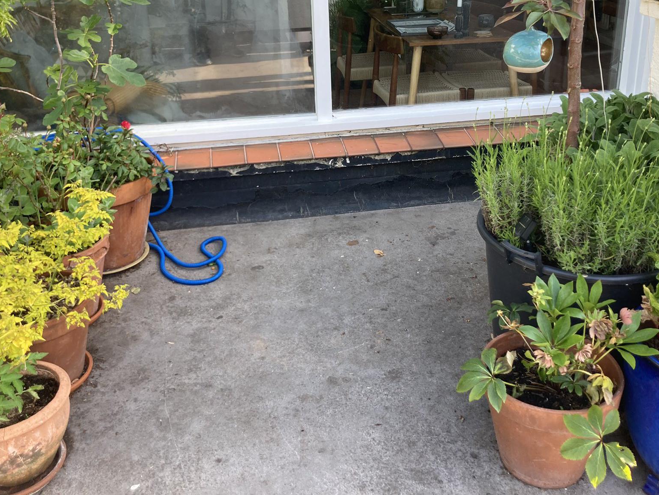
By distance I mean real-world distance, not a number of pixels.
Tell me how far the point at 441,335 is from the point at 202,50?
2.10 m

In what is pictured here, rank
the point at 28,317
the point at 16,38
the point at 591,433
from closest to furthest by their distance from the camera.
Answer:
the point at 591,433
the point at 28,317
the point at 16,38

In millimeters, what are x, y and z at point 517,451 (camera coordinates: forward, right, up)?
(2137, 594, -646)

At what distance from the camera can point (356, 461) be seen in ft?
7.53

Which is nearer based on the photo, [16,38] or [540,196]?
[540,196]

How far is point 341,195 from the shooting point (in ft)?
13.3

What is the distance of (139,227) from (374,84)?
65.5 inches

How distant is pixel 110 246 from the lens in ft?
11.1

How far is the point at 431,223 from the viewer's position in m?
3.90

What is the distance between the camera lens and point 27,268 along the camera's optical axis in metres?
2.20

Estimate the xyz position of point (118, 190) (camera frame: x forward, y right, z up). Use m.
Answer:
(3.24, -0.99, 0.27)

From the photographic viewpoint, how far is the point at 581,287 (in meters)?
2.07

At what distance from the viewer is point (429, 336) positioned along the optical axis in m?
2.92

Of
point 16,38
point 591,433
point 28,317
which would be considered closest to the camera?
point 591,433

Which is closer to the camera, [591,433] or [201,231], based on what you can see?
[591,433]

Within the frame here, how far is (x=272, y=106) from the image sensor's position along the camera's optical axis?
158 inches

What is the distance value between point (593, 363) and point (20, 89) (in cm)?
325

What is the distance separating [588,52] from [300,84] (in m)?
1.88

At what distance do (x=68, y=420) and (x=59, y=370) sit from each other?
0.27 m

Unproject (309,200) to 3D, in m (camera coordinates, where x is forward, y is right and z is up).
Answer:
(4.03, -0.11, 0.28)

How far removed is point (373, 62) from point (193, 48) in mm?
1063

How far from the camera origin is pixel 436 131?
162 inches

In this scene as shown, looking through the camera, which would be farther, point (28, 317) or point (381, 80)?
point (381, 80)
